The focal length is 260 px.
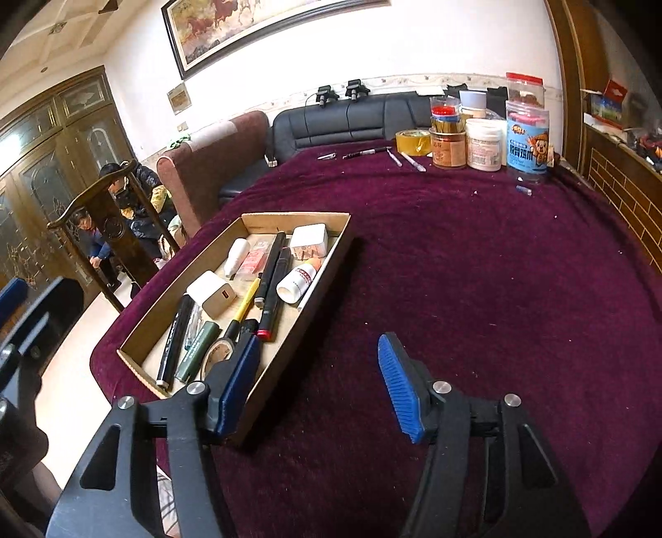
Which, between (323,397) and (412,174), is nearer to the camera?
(323,397)

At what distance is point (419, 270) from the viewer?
285 mm

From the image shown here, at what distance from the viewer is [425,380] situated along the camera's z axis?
0.078 meters

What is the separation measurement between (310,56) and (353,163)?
147.2cm

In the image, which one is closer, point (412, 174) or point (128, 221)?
point (412, 174)

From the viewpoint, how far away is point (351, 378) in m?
0.208

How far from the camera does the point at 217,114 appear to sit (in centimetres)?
189.6

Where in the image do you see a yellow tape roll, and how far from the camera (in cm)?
[413, 142], 55.9 cm

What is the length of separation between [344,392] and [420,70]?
1846mm

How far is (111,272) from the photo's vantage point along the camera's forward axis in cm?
210.1

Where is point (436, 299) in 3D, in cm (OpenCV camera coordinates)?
(12.5, 2.9, 24.8)

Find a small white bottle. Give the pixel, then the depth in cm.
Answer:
(296,279), 27.7 cm

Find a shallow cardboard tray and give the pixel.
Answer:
(327, 257)

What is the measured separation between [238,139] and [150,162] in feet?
6.423

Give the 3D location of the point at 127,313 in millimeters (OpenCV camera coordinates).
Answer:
(-329, 71, 347)

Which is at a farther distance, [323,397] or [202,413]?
[323,397]

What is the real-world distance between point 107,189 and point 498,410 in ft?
3.727

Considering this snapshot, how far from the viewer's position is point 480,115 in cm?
44.0

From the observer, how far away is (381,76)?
1.309 metres

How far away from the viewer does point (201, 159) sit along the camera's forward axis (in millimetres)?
1303
